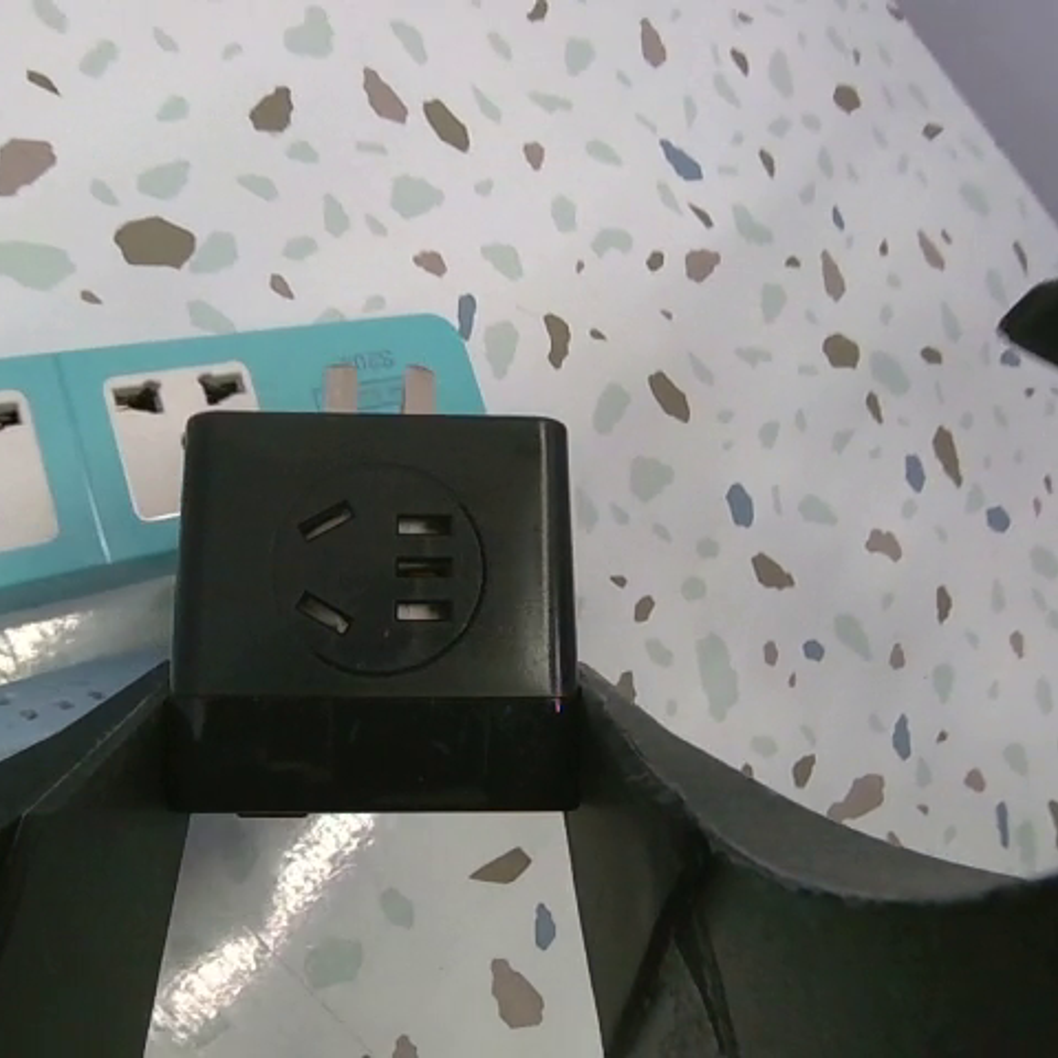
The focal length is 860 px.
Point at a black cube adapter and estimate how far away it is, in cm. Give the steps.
Location: (373, 660)
Edge pixels: (175, 612), (574, 612)
Apparent span = 574 - 175 = 399 px
Physical span ~ 5.8 cm
Distance = focal length * physical span / apparent span = 860 * 5.8 / 399 = 12.5 cm
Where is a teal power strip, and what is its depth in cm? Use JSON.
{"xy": [40, 457], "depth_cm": 17.9}
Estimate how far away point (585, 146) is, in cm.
31.2
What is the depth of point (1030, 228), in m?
0.43
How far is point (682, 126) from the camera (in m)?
0.34
